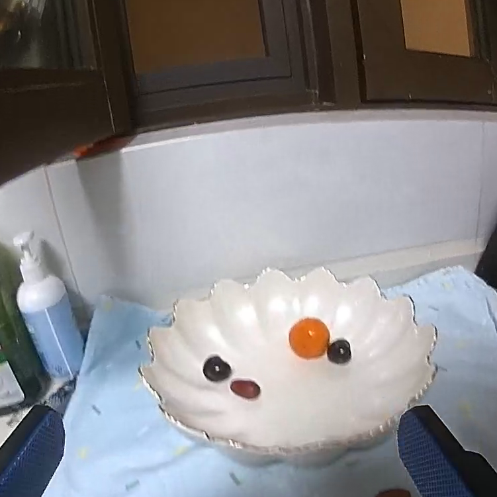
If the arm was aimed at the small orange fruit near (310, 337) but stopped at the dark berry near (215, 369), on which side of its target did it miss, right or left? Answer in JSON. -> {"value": "left"}
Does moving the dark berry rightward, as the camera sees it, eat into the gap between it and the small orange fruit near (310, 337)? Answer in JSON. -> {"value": "yes"}
